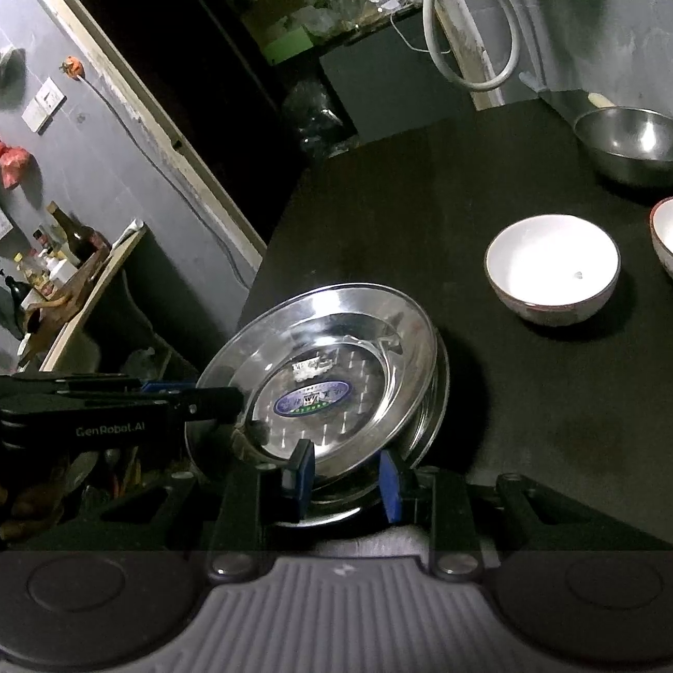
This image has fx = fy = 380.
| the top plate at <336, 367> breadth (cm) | 12 |
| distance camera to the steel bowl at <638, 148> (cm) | 23 |
